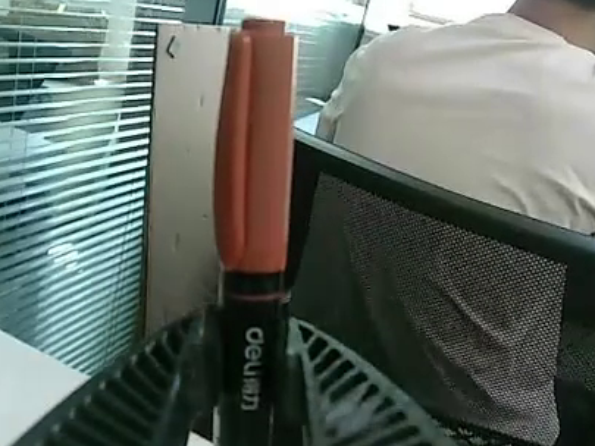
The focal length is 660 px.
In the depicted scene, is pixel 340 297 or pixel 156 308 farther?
pixel 156 308

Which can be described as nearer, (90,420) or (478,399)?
(90,420)

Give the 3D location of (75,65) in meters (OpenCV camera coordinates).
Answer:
(-0.361, -0.257, 1.069)

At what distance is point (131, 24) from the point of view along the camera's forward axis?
114.4cm

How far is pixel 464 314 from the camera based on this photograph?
2.372 ft

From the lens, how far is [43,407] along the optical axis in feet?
1.744

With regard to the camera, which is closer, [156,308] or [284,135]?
[284,135]

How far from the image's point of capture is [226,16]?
1.258 metres

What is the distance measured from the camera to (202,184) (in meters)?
1.255

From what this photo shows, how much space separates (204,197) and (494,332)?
2.323ft

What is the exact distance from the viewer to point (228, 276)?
0.129m

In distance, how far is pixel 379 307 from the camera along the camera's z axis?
779 millimetres

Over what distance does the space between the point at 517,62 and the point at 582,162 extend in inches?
5.34

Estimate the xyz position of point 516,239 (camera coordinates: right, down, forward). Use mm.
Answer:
(203, 16, 626)

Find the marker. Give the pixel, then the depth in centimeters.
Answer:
[253, 167], 12.2 centimeters

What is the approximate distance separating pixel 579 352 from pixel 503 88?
302 millimetres

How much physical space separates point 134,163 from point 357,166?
0.690 metres

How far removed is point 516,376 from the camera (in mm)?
731
